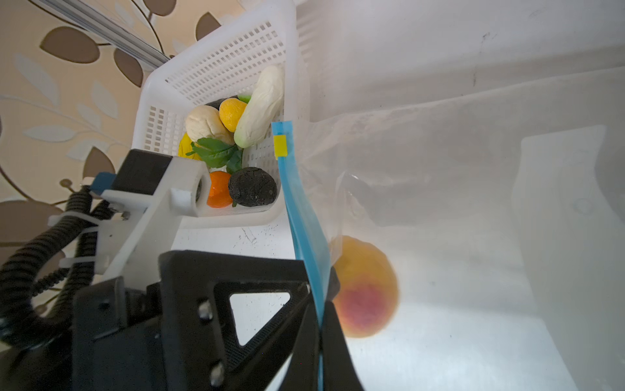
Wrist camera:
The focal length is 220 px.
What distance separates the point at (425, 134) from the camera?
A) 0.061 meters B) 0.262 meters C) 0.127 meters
B
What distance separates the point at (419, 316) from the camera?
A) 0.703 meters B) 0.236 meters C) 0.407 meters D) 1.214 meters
B
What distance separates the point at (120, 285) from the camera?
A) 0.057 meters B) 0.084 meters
B
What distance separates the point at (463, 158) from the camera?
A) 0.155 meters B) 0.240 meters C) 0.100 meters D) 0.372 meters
B
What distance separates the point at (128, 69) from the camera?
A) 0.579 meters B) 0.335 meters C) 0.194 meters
A
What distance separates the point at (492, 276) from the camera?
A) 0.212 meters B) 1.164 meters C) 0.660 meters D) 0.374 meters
A
